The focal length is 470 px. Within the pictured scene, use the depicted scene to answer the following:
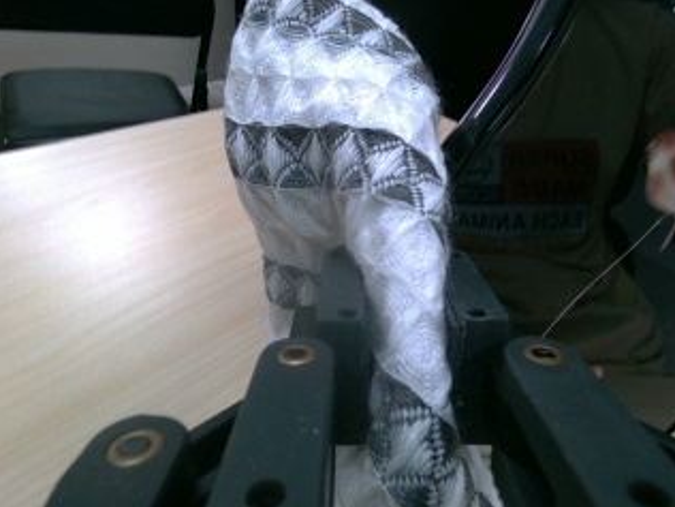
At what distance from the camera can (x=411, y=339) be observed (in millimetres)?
80

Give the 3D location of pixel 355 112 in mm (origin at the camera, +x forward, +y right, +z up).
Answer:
(91, 4, 28)

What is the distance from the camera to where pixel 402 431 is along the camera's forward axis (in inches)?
2.99

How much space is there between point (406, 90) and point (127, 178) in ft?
1.18

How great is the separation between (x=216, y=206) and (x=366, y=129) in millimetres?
310

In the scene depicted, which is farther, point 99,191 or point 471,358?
point 99,191

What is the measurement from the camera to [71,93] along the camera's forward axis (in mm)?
1064

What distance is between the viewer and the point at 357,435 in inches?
3.11

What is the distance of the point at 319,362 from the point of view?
0.225ft

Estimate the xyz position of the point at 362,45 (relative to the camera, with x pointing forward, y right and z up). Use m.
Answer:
(0.096, 0.005, 0.043)

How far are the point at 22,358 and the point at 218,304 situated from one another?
0.345 ft

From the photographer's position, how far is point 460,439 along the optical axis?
3.28 inches

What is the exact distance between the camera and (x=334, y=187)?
0.300 ft

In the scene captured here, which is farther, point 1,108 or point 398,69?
point 1,108

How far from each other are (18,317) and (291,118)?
249 millimetres

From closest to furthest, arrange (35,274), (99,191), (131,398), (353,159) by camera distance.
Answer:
(353,159), (131,398), (35,274), (99,191)

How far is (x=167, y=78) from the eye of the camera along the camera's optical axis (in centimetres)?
124.3
